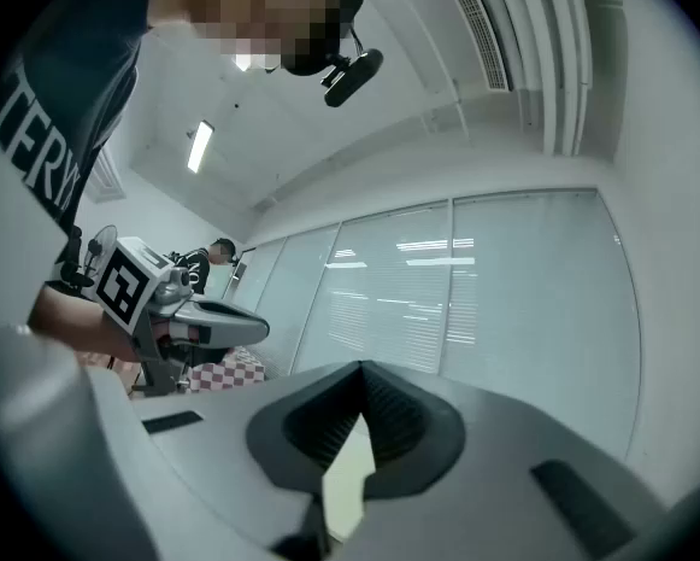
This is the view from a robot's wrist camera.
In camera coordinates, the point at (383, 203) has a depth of 1.50 metres.
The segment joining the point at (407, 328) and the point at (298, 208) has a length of 2.32 metres.
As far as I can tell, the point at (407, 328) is 0.99 metres from the camera.
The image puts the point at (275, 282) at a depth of 2.05 metres.
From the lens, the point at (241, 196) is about 3.22 metres away.
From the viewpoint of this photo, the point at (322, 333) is 1.34 metres away.
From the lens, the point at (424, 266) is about 1.08 metres away.
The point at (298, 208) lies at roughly 2.53 metres from the camera.
